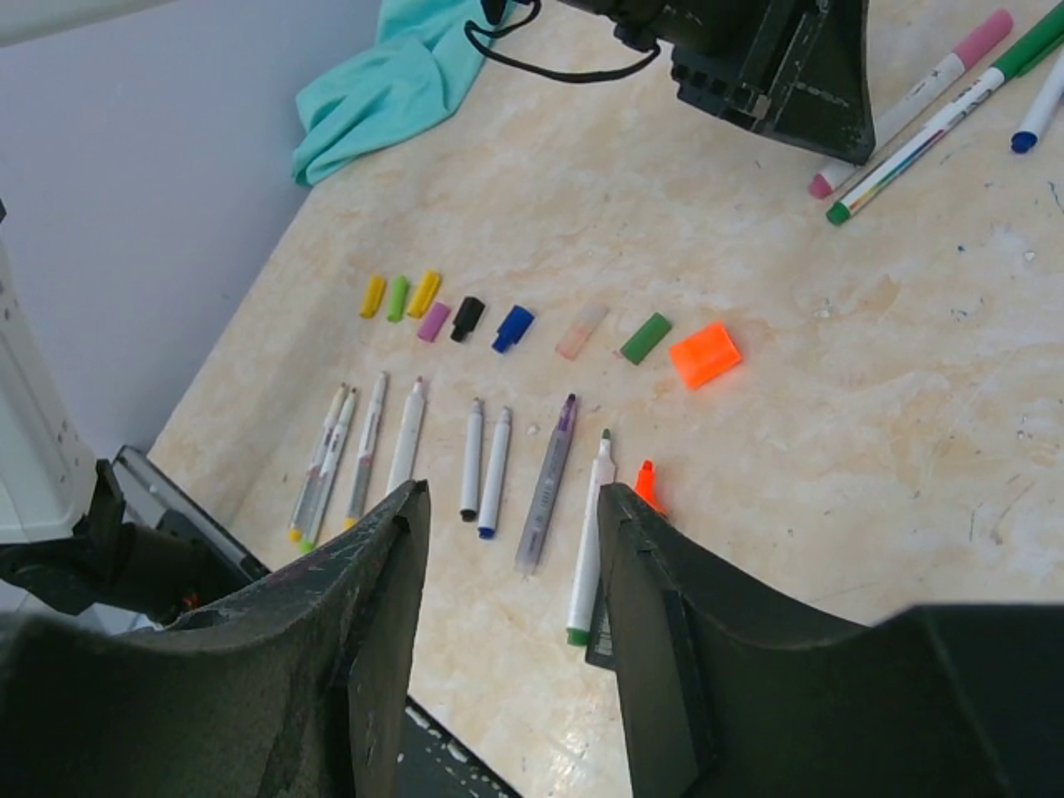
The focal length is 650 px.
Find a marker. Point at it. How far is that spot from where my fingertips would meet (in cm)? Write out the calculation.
Where the fingertips would meet: pixel (515, 493), depth: about 14.9 cm
Marker: pixel (537, 522), depth: about 34.9 cm
Forward = object depth - fingertip depth = 34.9 - 14.9 = 20.0 cm
Right of the fingertips: about 0.7 cm
Down from the fingertips: about 4.3 cm
Straight-line distance = sqrt(forward^2 + right^2 + down^2) = sqrt(20.0^2 + 0.7^2 + 4.3^2) = 20.5 cm
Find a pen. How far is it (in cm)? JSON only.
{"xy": [371, 424], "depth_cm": 47.9}
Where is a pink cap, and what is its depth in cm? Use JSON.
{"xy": [995, 29], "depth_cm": 32.6}
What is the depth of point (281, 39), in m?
0.795
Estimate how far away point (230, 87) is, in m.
0.766
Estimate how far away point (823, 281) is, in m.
0.324
